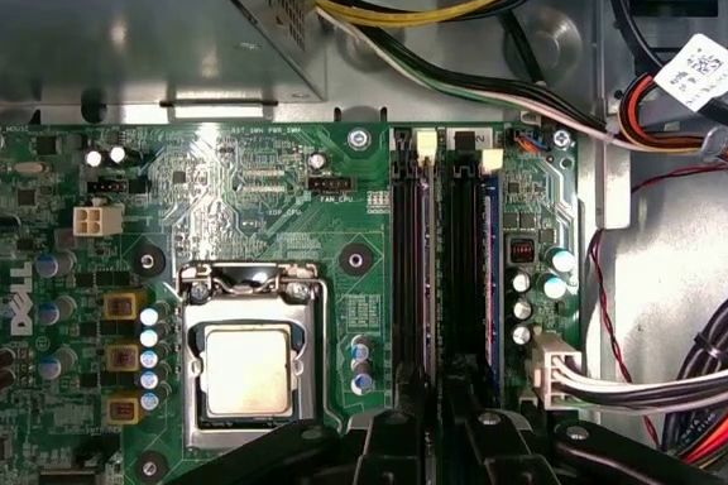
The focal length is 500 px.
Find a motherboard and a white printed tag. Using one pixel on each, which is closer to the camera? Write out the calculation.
Motherboard: pixel (218, 283), depth ≈ 17.6 cm
White printed tag: pixel (703, 71), depth ≈ 10.7 cm
Depths: 10.7 < 17.6
Closer to the camera: white printed tag
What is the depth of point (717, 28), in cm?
18.6
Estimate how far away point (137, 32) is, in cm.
10.3
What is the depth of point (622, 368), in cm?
19.4
